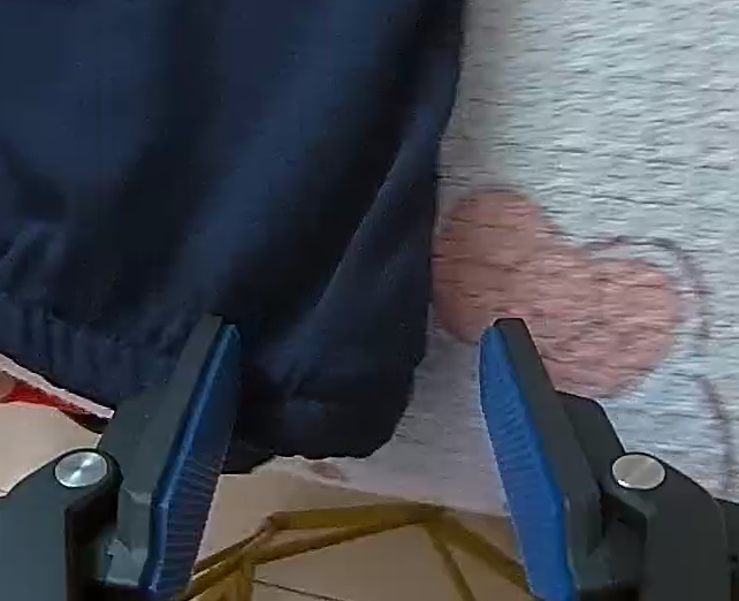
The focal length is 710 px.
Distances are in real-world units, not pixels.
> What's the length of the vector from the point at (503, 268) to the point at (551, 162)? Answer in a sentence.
I'd say 0.9 inches.
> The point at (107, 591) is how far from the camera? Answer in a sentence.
It's 2.7 inches away.
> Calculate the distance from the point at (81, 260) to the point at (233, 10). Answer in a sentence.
It's about 2.4 inches.
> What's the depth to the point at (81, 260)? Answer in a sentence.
It's 5.4 inches away.
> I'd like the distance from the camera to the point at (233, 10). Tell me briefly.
Roughly 5.3 inches from the viewpoint.
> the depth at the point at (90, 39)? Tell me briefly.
About 5.4 inches.
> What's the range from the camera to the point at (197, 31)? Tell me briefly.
About 5.3 inches.
